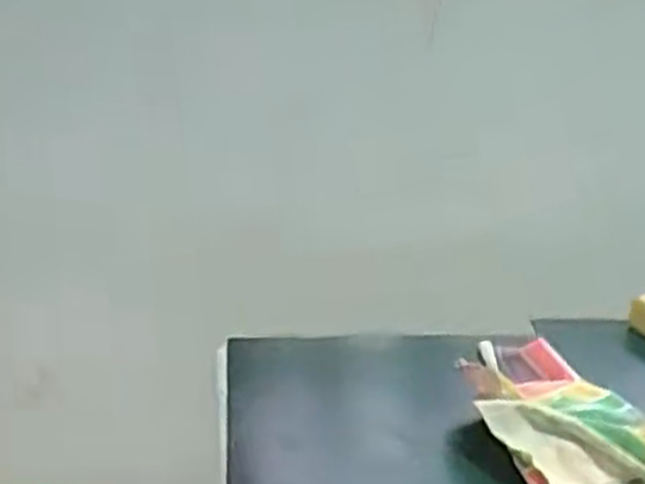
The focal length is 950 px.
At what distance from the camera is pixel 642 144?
1425mm

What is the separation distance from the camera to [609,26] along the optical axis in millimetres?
1183

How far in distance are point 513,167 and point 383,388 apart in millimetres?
842

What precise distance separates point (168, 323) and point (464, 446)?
3.655 feet

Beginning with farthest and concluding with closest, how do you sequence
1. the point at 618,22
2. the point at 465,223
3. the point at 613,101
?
the point at 465,223 > the point at 613,101 > the point at 618,22

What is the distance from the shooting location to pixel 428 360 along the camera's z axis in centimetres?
70.9

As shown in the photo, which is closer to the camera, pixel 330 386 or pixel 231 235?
pixel 330 386

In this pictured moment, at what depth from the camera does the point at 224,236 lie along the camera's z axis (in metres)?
1.52

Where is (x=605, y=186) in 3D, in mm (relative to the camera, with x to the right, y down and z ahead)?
(452, -89, 1497)

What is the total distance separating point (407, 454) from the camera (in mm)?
612

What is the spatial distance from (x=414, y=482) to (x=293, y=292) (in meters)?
1.00

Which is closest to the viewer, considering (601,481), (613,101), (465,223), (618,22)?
(601,481)

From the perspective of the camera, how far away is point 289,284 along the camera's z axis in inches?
62.43

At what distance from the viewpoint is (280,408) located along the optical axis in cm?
64.5

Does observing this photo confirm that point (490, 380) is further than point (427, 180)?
No

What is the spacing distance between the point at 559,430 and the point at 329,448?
0.15m

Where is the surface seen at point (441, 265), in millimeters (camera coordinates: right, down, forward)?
(198, 39, 1564)

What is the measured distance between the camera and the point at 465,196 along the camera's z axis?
1.45 meters

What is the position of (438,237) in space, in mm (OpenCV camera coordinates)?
(184, -7, 1500)

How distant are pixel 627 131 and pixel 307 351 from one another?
34.40 inches

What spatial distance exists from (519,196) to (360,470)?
990 mm

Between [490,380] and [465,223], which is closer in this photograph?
[490,380]

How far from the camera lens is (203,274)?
5.207 feet
